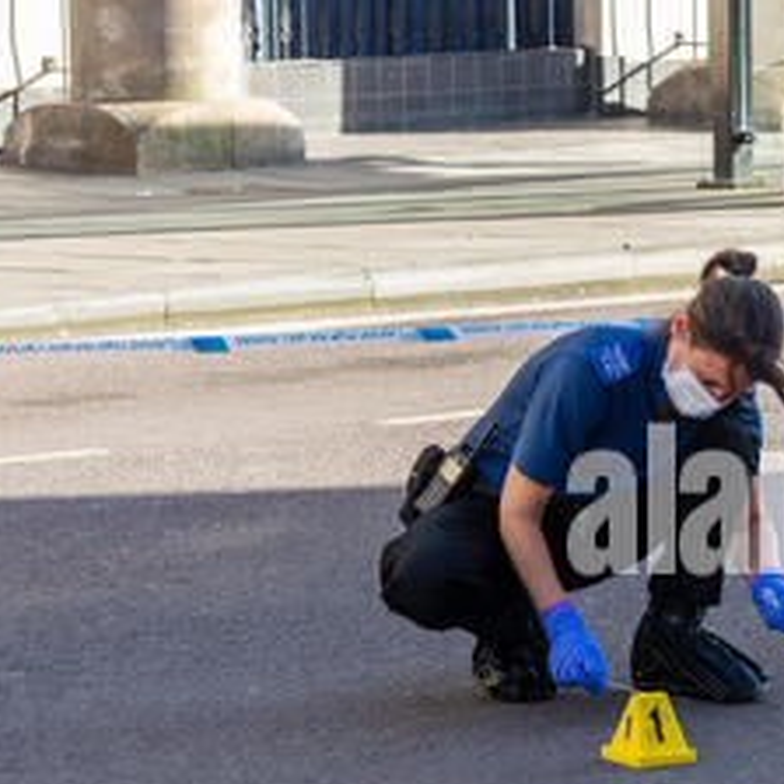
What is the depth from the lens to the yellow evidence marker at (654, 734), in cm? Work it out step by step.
Edge pixels: (600, 753), (696, 753)
Physical span across the view ~ 20.8 cm
Span in pixels = 696 - 600 = 96 px
Focal length ~ 3150 px
Depth = focal length * physical span / span in pixels = 3150 * 20.8 / 96 = 682.5 cm
